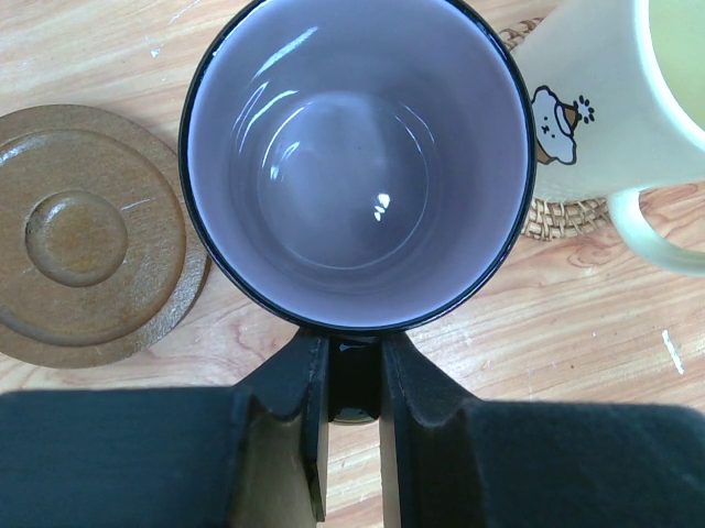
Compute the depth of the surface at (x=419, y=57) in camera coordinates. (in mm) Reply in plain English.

Seen from the camera, the surface at (x=419, y=57) lies at a depth of 118 millimeters.

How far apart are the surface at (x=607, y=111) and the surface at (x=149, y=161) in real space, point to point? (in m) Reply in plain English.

Measured point to point, the surface at (x=607, y=111) and the surface at (x=149, y=161) are 0.170 meters apart.

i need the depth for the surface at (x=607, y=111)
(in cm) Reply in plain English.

Seen from the camera, the surface at (x=607, y=111) lies at a depth of 12.7 centimeters.

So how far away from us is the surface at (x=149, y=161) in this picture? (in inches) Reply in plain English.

The surface at (x=149, y=161) has a depth from the camera of 7.1 inches.

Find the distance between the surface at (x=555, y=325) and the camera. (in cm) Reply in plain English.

From the lens, the surface at (x=555, y=325) is about 21.8 centimeters away.

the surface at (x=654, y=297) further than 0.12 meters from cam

yes

